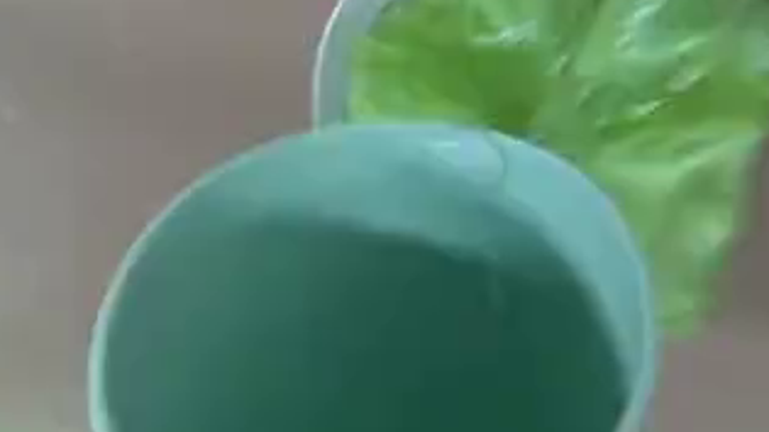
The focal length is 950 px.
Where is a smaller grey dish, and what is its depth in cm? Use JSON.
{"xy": [350, 37], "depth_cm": 28.4}
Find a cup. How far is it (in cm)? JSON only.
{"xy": [372, 381], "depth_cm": 15.4}
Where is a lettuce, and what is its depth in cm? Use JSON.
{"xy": [587, 52], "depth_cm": 23.2}
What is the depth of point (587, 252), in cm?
12.5
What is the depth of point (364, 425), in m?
0.16
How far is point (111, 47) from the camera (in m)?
0.42
